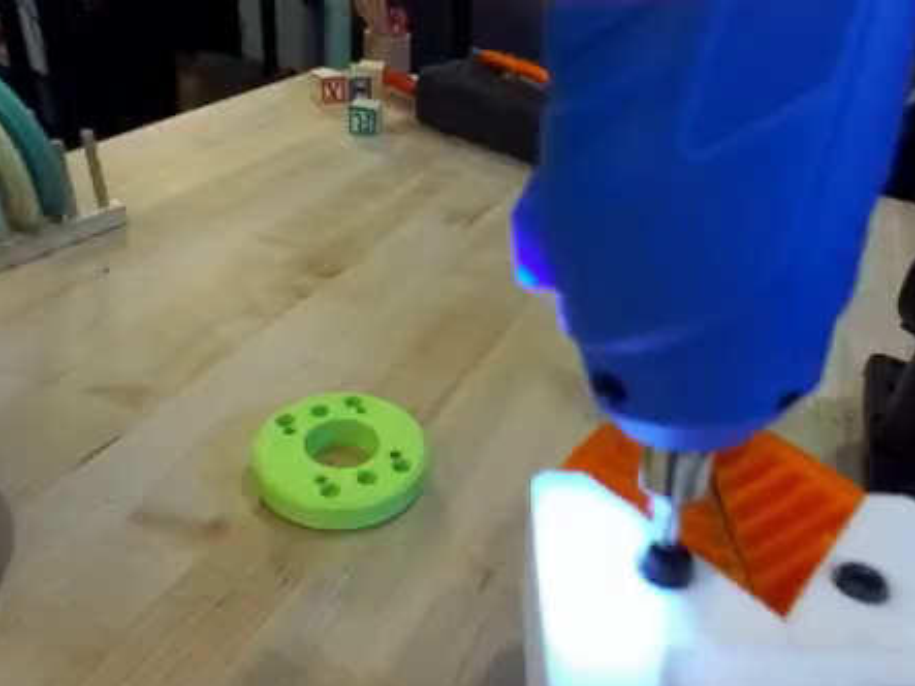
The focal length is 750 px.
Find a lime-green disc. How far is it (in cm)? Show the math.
Pixel: (337, 445)
Endpoints: (253, 460), (426, 460)
Size in pixels = 426 - 253 = 173 px
Physical size ~ 8.5 cm
Distance from the camera = focal length * physical size / size in pixels = 750 * 8.5 / 173 = 36.8 cm
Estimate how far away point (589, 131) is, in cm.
12.0
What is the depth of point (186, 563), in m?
0.340
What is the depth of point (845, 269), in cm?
12.7
